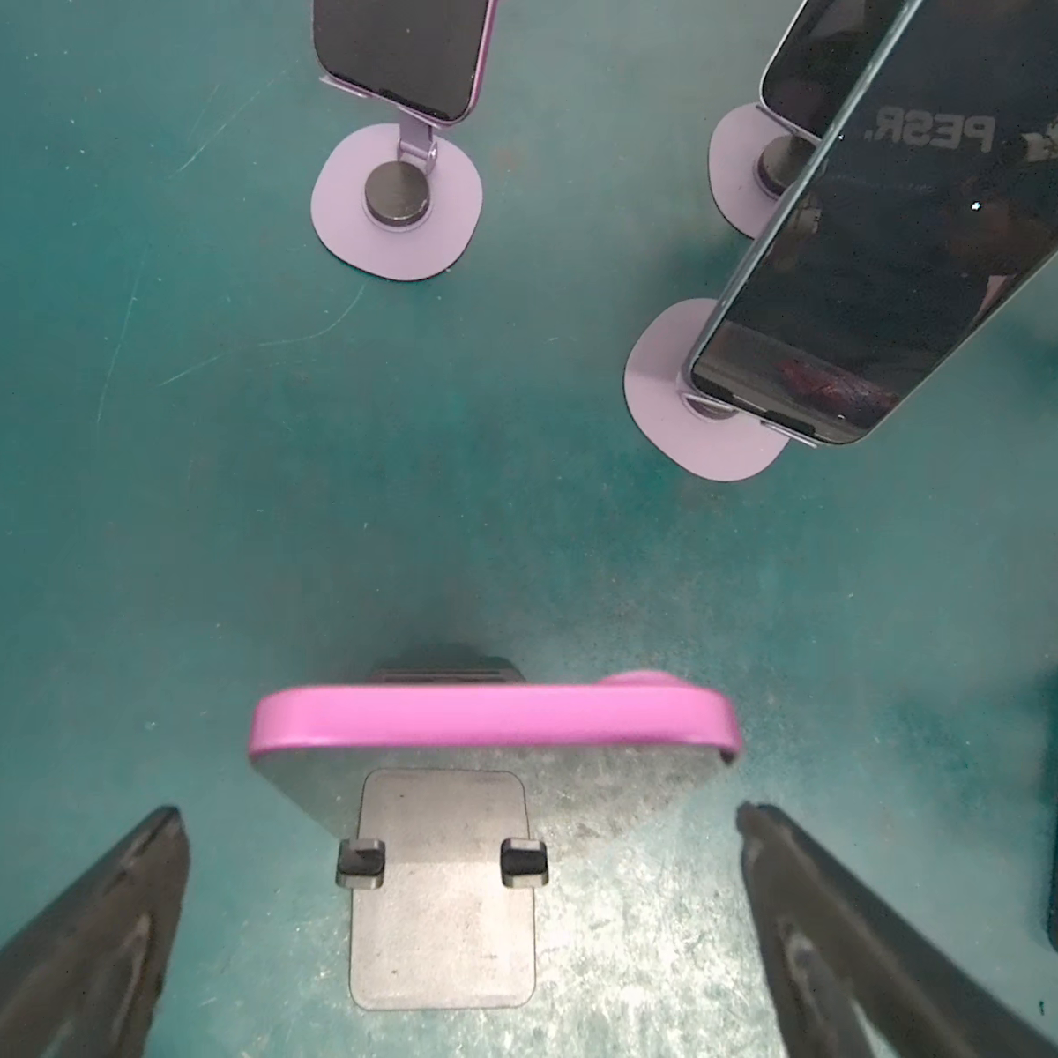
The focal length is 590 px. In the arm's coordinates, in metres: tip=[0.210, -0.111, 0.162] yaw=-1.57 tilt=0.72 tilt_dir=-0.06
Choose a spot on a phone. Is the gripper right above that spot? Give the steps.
Phone: pixel (493, 723)
Going straight down, the gripper lands at: (441, 739)
Error right in the image ≈ 0.002 m
Error up in the image ≈ 0.019 m
Image right, in the arm's axes = (cos(yaw), sin(yaw)) = (cos(-1.57), sin(-1.57)) = (0.001, -1.000)
Image up, in the arm's axes = (-sin(yaw), cos(yaw)) = (1.000, 0.001)
Move = error right × image right + error up × image up = 0.002 × (0.001, -1.000) + 0.019 × (1.000, 0.001) = (0.019, -0.002) m
Goal = tip + move = (0.210, -0.111) + (0.019, -0.002) = (0.229, -0.113) m
Length of the move = √(0.019² + (-0.002)²) = 0.019 m
Lined up (within 0.02 m)? 0.019 < 0.02, so yes
